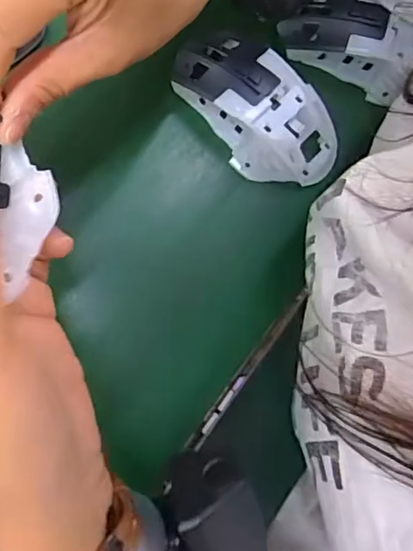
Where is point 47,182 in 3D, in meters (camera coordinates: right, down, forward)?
(-0.062, -0.036, 0.198)

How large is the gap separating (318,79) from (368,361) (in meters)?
0.20

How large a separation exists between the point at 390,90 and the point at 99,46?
0.767ft

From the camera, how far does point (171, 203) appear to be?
13.07 inches

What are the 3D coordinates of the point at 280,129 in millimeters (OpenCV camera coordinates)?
(43, -87, 311)

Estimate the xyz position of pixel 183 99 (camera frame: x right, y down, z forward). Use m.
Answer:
(-0.014, -0.112, 0.325)

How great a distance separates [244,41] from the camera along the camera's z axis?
315mm

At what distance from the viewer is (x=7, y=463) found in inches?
6.30

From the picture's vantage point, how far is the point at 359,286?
26.3 cm

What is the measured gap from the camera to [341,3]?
1.091 feet

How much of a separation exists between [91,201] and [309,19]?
182 millimetres

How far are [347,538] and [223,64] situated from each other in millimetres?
234

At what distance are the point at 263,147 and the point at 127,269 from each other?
0.356 ft

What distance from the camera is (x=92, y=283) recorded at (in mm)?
319

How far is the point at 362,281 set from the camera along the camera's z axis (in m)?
0.26

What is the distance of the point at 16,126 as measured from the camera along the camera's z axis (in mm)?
180

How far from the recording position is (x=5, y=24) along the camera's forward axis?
0.15m
